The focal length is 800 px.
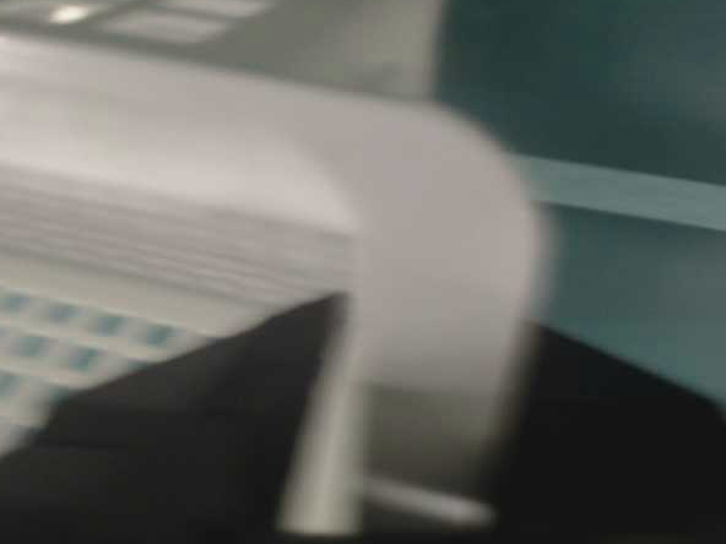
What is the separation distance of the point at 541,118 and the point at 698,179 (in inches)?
1.55

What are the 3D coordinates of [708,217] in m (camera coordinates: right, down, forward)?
(0.083, -0.013, 0.192)

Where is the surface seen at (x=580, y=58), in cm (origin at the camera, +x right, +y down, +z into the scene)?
(4.9, -4.8, 17.9)

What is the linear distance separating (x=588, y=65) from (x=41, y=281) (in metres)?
0.168

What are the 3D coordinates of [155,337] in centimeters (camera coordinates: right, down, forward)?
(-6.1, 1.9, 23.3)

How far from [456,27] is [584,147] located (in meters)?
0.041

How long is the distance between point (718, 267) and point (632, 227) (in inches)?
0.93

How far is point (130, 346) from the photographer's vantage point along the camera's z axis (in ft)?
0.767

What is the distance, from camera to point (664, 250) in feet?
0.653

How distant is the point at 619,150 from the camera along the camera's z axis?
0.188 m

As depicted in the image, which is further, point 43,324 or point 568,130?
point 43,324

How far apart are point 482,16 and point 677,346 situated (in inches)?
3.98

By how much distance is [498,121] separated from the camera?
0.629 ft

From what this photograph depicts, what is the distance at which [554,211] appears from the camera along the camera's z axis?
20.0 cm

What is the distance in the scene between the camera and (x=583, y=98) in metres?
0.184

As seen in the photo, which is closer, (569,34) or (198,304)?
(569,34)

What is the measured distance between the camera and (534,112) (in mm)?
188

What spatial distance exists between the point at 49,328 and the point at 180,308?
4.2 centimetres

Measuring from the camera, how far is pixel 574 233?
7.96 inches

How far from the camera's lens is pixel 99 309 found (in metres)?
0.238
